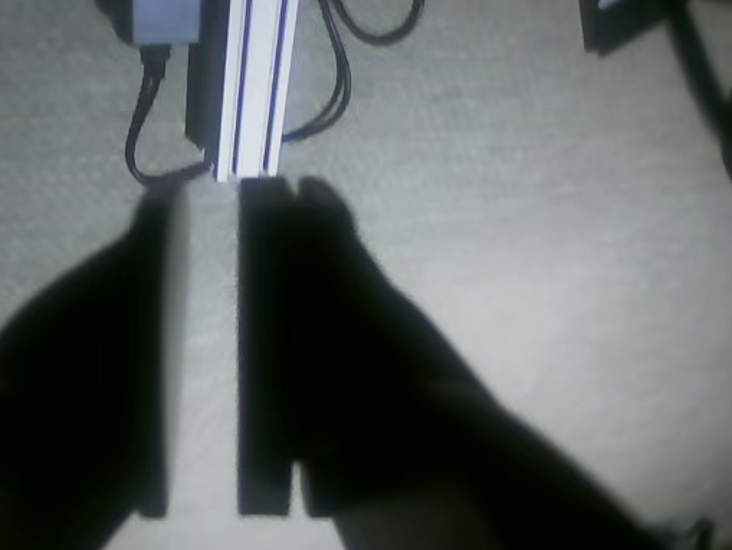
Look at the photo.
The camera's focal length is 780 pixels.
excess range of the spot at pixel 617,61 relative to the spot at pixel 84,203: 18.7 centimeters.
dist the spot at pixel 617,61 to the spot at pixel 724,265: 43.1 centimeters.
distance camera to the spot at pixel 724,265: 118.5 centimeters.
